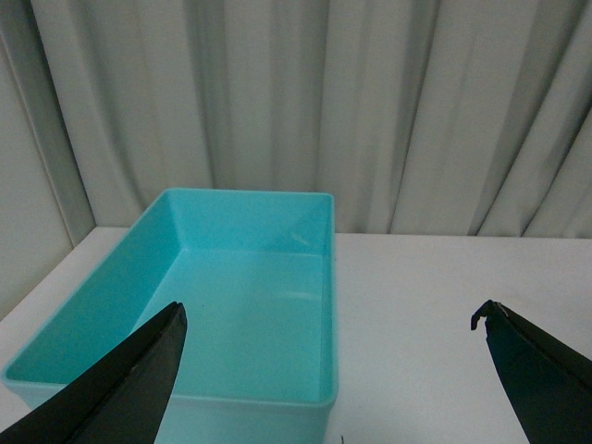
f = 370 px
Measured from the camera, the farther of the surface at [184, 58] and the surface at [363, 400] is the surface at [184, 58].
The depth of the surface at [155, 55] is 46.8 centimeters.
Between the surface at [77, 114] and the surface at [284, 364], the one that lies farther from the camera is the surface at [77, 114].
